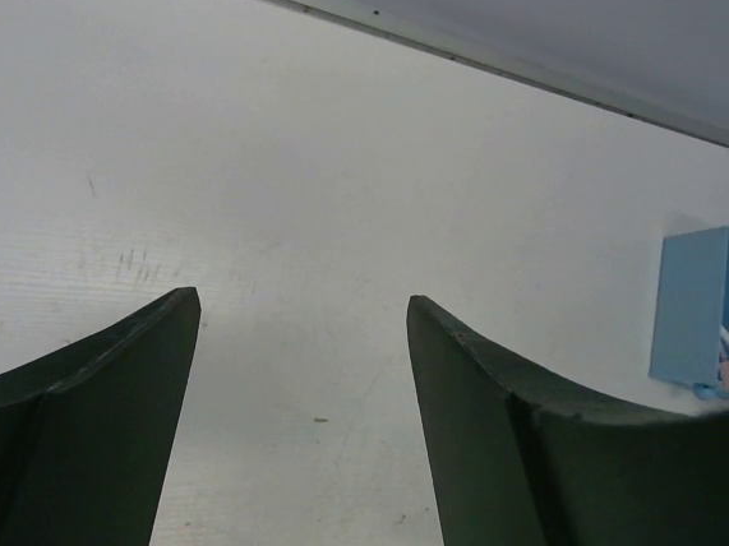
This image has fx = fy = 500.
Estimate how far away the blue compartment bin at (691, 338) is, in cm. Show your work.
Real size ≈ 16.7 cm
Edges: (689, 234), (689, 385)
Size in pixels = 385 - 234 = 151 px
Distance = focal length * real size / size in pixels = 500 * 16.7 / 151 = 55.3 cm
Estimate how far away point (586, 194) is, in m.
0.55
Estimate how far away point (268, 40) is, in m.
0.44
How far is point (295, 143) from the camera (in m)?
0.43
